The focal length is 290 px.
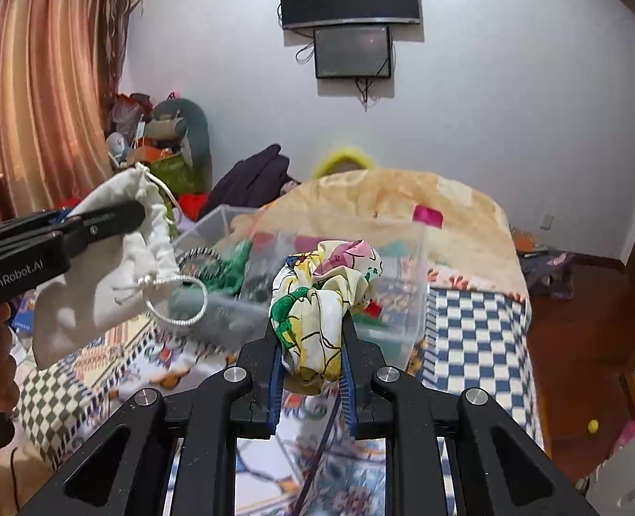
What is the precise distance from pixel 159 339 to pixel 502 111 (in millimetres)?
1700

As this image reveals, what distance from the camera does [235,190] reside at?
3.069 feet

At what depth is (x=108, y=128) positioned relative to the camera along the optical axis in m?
1.52

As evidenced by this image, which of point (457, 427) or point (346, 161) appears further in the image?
point (346, 161)

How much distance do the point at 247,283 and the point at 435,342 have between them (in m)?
0.18

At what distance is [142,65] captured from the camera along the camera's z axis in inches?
59.78

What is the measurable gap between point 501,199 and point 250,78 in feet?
5.36

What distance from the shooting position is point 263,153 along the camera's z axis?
1073 mm

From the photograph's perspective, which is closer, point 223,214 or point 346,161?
point 223,214

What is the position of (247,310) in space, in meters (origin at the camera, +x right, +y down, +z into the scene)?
(-0.051, 0.038, 0.205)

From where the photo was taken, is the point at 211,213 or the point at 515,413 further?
the point at 211,213

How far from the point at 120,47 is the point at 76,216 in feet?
7.83

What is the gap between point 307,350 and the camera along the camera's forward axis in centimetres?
9.9

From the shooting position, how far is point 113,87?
1.48m

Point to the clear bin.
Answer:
(400, 266)

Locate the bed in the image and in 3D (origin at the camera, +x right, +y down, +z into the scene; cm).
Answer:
(476, 327), at (16.1, 7.1, 25.9)

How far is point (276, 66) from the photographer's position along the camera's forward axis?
4.556ft

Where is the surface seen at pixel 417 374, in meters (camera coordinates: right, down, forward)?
(0.086, 0.099, 0.225)

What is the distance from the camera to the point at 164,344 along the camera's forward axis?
268 mm
